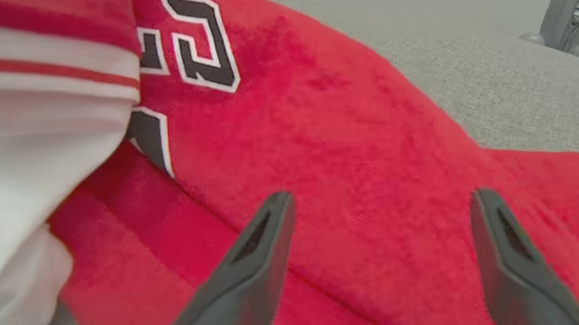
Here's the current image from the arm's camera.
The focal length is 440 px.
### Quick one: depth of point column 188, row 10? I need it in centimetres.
~18.7 centimetres

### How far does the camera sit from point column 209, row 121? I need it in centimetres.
~18.8 centimetres

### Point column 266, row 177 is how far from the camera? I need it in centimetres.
~17.4 centimetres

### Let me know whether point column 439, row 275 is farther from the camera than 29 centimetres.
no

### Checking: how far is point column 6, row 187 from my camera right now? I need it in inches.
~5.7 inches

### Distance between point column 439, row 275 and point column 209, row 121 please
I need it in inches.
~4.3 inches

